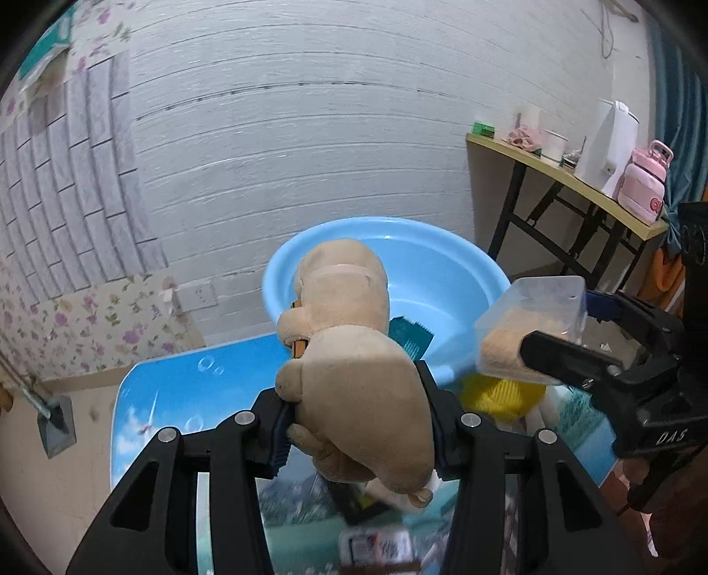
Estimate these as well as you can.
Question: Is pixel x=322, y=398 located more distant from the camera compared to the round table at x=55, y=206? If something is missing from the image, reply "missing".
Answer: missing

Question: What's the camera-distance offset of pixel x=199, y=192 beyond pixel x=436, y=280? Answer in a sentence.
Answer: Pixel x=199, y=192 is 0.175 m farther back.

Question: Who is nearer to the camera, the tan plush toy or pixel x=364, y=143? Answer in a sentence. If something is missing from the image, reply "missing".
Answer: The tan plush toy sits closer.

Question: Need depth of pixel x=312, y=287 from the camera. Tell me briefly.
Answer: Roughly 0.113 m.

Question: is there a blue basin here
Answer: yes

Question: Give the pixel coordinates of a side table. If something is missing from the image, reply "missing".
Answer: x=571, y=177

